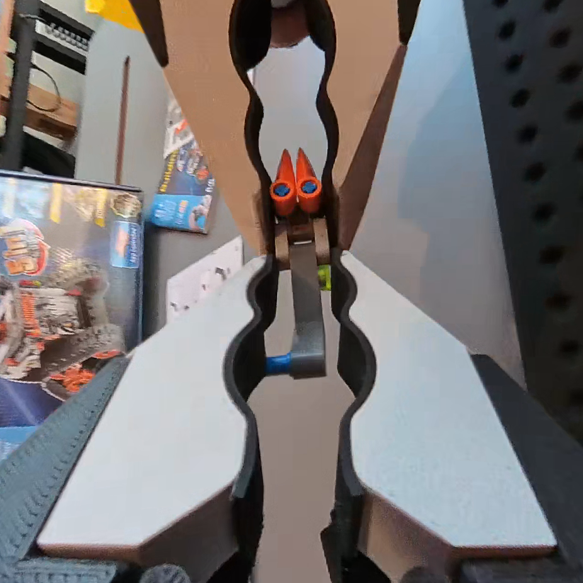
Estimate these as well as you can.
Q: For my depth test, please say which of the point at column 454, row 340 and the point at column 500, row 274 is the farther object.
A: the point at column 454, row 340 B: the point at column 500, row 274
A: B: the point at column 500, row 274
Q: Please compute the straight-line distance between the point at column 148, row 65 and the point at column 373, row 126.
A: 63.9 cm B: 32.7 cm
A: A: 63.9 cm
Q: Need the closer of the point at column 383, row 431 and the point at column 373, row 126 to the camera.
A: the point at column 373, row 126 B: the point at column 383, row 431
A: B: the point at column 383, row 431
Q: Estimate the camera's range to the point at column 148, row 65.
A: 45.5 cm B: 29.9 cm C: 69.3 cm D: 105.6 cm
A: C: 69.3 cm
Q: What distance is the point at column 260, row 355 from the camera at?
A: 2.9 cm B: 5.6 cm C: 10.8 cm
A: C: 10.8 cm
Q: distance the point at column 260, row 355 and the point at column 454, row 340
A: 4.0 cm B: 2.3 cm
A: A: 4.0 cm
